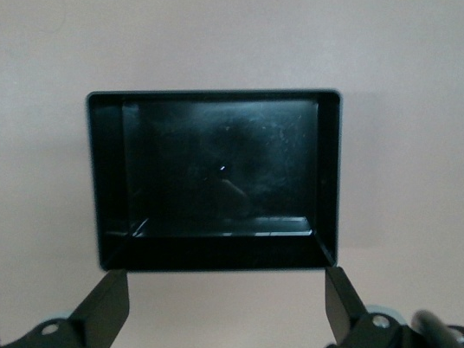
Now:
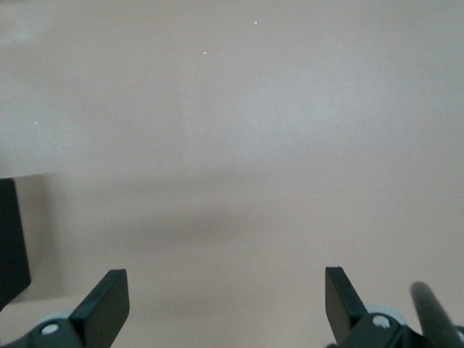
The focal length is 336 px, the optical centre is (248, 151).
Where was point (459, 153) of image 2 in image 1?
[458, 141]
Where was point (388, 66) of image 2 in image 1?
[380, 24]
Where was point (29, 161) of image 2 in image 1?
out of view
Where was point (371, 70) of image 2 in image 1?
[358, 28]
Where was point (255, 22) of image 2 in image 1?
out of view
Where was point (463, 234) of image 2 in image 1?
[453, 238]
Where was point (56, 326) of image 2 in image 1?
on the gripper
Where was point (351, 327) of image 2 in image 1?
on the gripper
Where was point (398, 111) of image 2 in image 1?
[388, 83]
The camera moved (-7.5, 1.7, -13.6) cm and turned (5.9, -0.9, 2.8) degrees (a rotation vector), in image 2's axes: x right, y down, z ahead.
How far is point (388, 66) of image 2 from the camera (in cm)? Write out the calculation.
In image 1: (380, 24)
Lens distortion: small
Without the rotation = (380, 24) rotated by (-5.9, 0.9, -2.8) degrees = (376, 55)
Shift in x = 376 - 388 = -12 px
Pixels from centre = 376 - 248 = 128 px
Depth = (focal length × move right - pixels from centre × move ahead) / shift = (336 × (-7.5) - 128 × (-13.6)) / (-12) = (-2520 - (-1740.8)) / (-12) = -779.2 / (-12) = 64.9 cm
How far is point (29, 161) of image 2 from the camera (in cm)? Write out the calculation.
In image 1: out of view, so can't triangulate
Estimated depth ≈ 66.8 cm
